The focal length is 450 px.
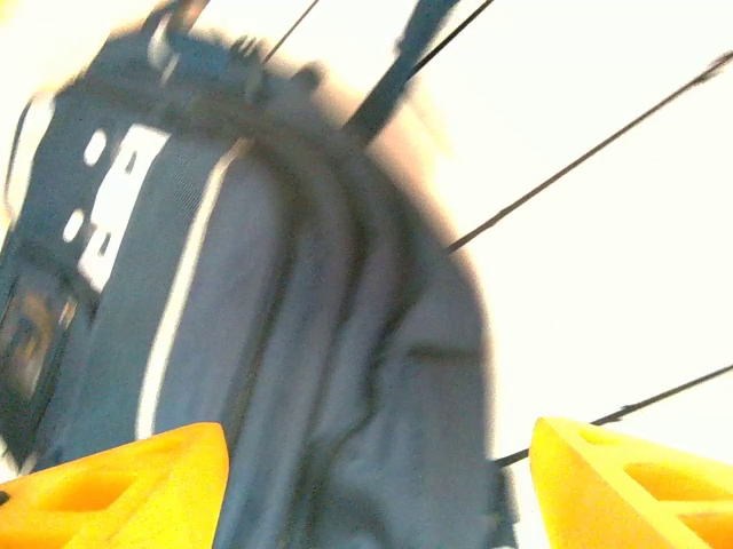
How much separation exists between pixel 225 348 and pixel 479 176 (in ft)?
0.483

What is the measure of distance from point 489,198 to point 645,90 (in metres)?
0.077

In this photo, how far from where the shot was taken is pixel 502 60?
225 mm

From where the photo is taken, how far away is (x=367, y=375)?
0.194 m

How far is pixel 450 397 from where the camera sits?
194 millimetres

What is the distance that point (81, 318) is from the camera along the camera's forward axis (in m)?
0.314

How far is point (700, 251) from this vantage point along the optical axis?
0.173m

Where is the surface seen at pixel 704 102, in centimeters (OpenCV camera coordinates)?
(13.4, -7.0, 17.7)

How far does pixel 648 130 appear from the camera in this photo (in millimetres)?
187

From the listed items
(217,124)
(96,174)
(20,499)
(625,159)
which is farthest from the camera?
(96,174)

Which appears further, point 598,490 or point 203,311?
point 203,311

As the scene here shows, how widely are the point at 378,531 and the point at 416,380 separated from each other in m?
0.067

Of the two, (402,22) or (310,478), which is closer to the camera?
(310,478)

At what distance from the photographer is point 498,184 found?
220 millimetres

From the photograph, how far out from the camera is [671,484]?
7.0cm

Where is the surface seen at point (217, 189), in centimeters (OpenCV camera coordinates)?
(-7.2, -4.3, 21.7)

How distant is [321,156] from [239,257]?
2.41 inches
